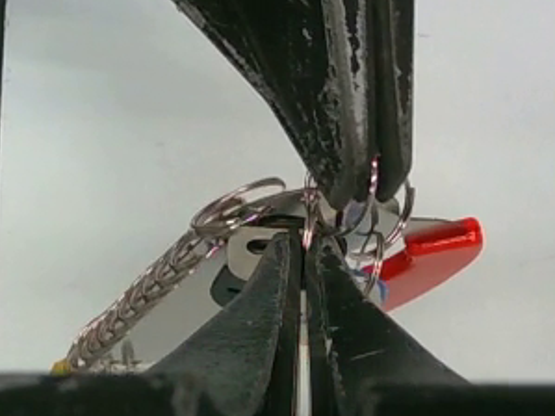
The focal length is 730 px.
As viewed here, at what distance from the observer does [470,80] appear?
59.9 cm

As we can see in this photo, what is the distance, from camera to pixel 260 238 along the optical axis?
16.6cm

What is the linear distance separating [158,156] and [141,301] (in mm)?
274

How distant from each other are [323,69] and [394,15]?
0.016m

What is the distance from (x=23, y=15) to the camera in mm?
491

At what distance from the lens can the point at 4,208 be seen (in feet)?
1.405

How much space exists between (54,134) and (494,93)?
35.6 centimetres

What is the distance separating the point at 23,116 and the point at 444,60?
338 millimetres

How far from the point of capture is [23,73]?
471 millimetres

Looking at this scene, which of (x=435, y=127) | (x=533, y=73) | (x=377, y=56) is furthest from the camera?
(x=533, y=73)

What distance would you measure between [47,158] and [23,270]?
74 mm

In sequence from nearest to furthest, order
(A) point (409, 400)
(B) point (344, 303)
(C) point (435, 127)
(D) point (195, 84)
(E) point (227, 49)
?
(A) point (409, 400) < (B) point (344, 303) < (E) point (227, 49) < (D) point (195, 84) < (C) point (435, 127)

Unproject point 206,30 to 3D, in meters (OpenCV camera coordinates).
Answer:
(-0.015, -0.039, 0.159)

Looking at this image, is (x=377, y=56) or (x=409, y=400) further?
(x=377, y=56)

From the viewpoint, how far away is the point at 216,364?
0.083m

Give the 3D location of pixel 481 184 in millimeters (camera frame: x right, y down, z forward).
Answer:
(157, -18, 551)

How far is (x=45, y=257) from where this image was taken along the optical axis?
1.386 feet

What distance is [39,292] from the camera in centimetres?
41.2

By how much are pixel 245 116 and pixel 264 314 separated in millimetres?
416

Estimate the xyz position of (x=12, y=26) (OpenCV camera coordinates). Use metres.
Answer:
(-0.177, -0.121, 0.484)

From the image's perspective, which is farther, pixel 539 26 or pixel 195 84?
pixel 539 26

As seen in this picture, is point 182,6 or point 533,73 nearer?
point 182,6

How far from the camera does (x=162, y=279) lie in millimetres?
197
